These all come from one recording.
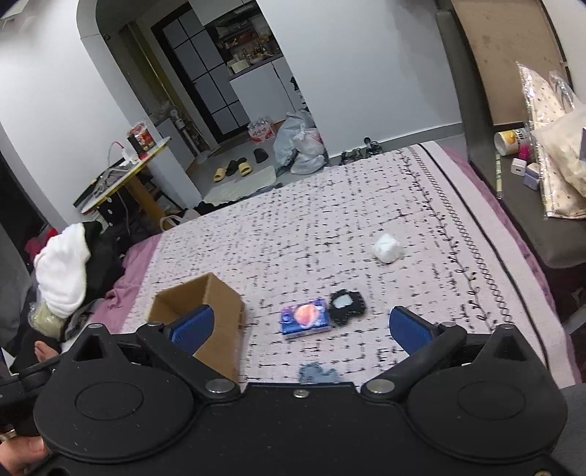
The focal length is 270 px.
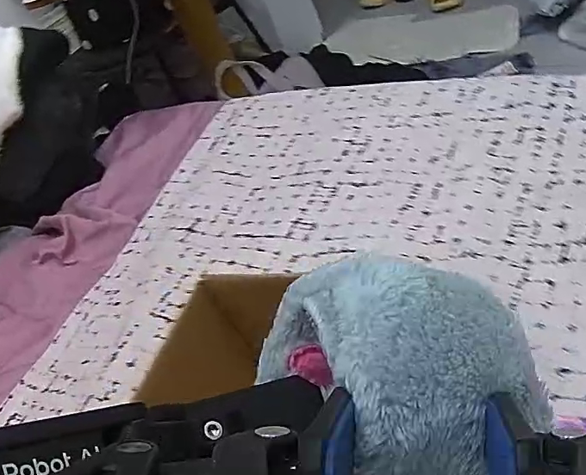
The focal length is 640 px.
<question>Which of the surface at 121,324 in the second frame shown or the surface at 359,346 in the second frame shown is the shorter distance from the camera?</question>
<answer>The closer one is the surface at 359,346 in the second frame shown.</answer>
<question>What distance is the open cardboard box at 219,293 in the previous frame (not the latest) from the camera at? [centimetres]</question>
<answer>40.5 centimetres, roughly.</answer>
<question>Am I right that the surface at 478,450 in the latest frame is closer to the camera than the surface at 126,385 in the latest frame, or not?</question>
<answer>yes</answer>
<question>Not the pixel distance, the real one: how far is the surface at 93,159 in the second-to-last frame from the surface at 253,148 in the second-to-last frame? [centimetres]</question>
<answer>Roughly 155.0 centimetres.</answer>
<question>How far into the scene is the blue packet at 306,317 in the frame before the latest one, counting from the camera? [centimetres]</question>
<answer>The camera is 39.6 centimetres from the blue packet at 306,317 in the frame before the latest one.</answer>
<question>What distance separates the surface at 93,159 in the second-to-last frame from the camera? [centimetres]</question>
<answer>It's about 155.9 centimetres away.</answer>
